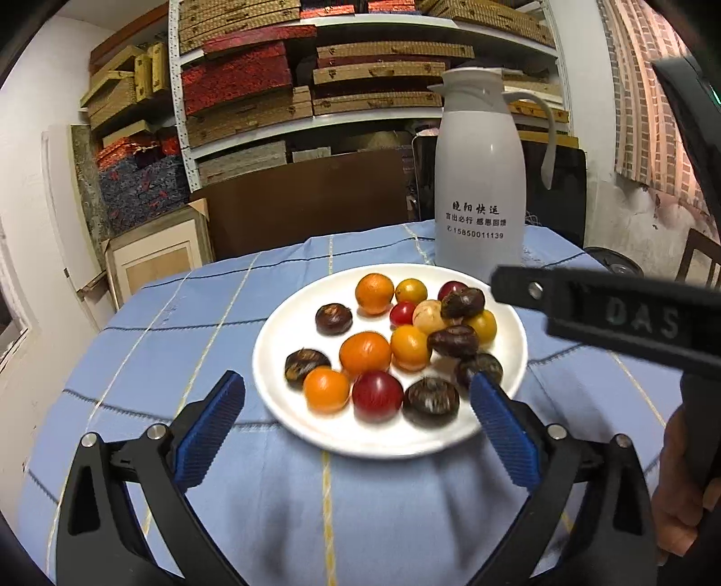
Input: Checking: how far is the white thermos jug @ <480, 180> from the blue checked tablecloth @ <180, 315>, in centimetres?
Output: I get 48.5 centimetres.
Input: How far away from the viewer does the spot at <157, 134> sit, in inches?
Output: That's 44.5 inches.
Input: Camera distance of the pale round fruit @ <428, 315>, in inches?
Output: Somewhere near 9.8 inches.
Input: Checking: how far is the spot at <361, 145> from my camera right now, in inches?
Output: Roughly 41.3 inches from the viewpoint.
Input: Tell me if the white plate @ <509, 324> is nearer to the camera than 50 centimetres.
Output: yes
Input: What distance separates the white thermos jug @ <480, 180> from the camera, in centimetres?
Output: Estimated at 29.4 centimetres.
